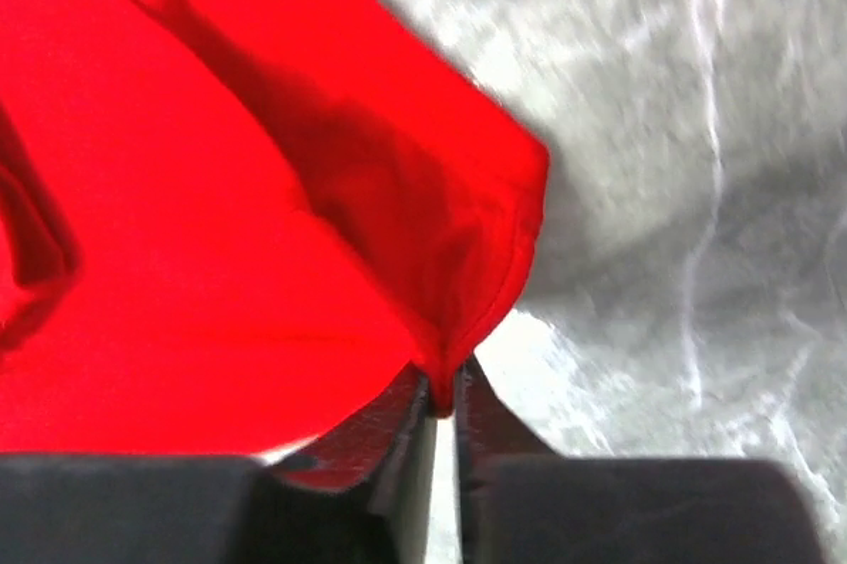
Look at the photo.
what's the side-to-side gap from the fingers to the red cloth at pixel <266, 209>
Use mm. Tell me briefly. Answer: For the red cloth: 57 millimetres to the left.
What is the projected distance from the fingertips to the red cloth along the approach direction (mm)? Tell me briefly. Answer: Around 49 millimetres forward.
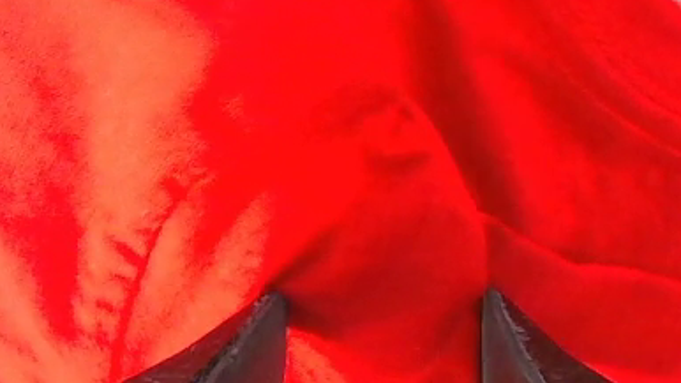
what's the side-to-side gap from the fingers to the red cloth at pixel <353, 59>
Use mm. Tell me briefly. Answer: For the red cloth: 4 millimetres to the left.
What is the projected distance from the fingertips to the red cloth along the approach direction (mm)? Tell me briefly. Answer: Around 22 millimetres forward.
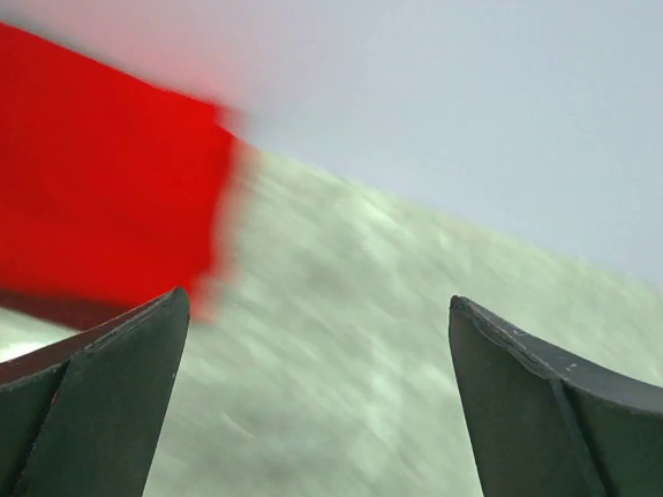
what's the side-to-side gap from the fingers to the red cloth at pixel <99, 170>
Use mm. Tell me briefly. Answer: For the red cloth: 201 millimetres to the left.
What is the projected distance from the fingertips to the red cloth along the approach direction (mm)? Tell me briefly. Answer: Around 217 millimetres forward.
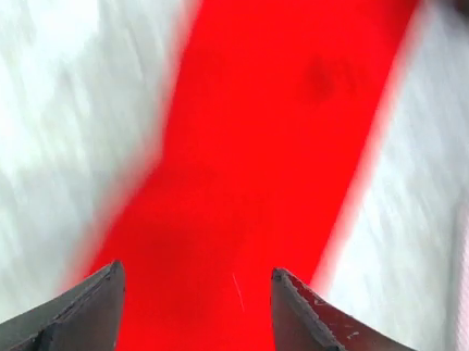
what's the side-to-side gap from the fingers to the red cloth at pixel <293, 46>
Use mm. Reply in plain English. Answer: For the red cloth at pixel <293, 46>: 70 millimetres to the right.
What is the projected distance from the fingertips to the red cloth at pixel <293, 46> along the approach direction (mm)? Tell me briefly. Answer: Around 264 millimetres forward.
